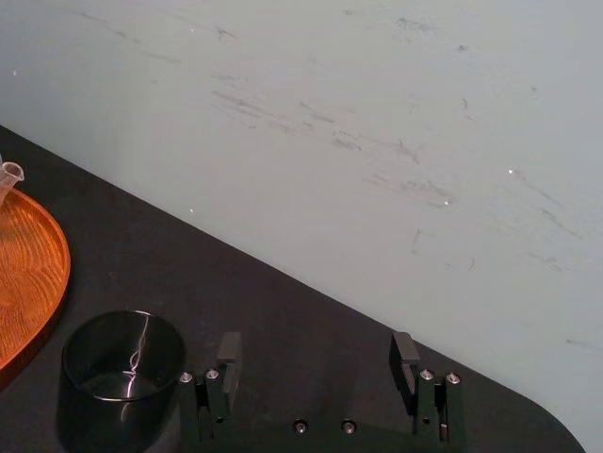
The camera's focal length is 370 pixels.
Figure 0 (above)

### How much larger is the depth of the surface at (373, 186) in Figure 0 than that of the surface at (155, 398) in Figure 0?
~7.9 in.

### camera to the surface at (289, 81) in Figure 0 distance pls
~15.6 in.

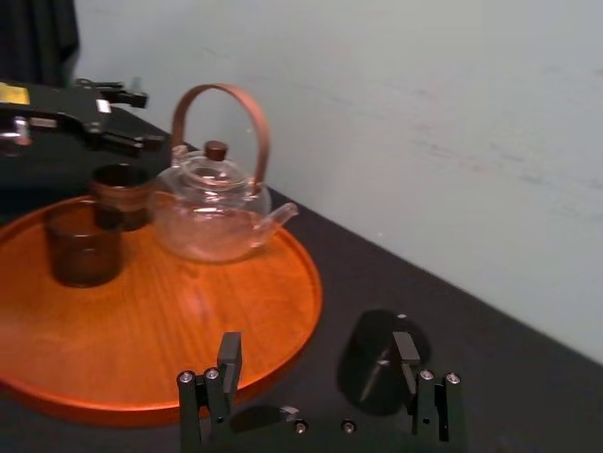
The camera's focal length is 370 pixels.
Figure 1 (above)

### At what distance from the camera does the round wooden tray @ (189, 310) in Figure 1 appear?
~14.0 in.

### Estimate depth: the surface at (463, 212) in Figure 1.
~20.0 in.

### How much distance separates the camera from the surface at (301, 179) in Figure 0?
~16.9 in.

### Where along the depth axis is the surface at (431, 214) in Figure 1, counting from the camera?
~21.0 in.

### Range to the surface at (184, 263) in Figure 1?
~16.4 in.

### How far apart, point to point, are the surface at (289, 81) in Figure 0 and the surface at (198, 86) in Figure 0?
~4.4 in.

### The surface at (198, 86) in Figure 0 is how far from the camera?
~16.8 in.

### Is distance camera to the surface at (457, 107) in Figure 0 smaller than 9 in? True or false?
False.

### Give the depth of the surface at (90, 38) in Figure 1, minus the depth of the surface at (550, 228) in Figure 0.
20.6 in.

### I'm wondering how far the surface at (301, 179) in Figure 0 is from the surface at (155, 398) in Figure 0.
~11.1 in.

